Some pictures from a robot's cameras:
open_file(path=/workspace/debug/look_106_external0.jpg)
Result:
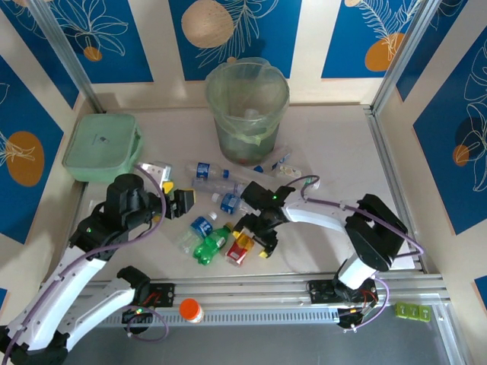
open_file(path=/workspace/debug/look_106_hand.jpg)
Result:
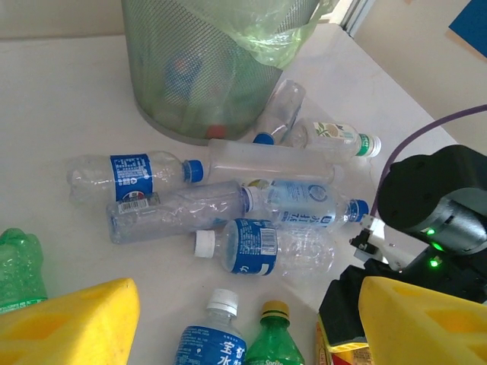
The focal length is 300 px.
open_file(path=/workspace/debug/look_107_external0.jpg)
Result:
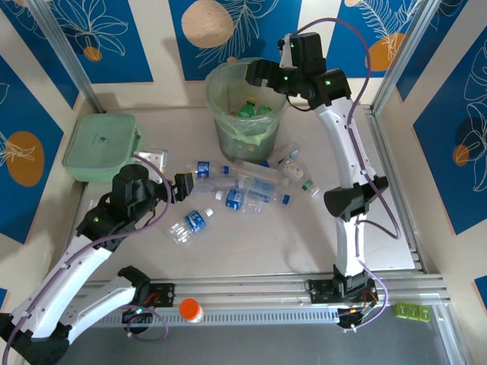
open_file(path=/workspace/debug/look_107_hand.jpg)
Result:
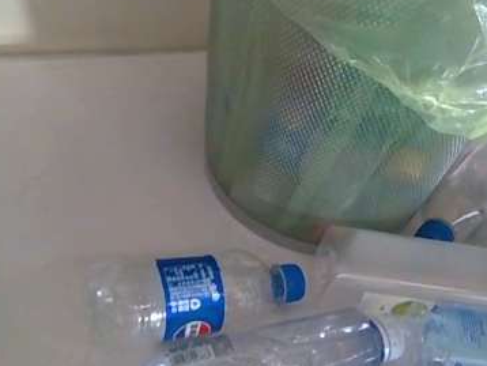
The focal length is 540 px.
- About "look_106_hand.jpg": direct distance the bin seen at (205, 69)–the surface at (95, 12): 352 millimeters.
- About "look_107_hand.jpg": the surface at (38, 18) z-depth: 584 millimeters.
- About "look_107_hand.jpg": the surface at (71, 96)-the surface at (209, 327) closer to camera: The surface at (209, 327).
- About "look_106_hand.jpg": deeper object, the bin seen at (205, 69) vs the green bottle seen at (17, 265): The bin.
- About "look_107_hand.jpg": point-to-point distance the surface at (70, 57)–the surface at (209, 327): 364 millimeters.
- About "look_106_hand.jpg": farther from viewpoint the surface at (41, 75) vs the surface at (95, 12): The surface at (95, 12).
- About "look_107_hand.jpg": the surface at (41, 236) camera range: 433 millimeters.
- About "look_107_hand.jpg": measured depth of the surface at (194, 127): 546 millimeters.
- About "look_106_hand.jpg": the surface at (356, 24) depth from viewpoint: 854 millimeters.
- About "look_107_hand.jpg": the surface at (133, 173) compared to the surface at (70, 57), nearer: The surface at (133, 173).
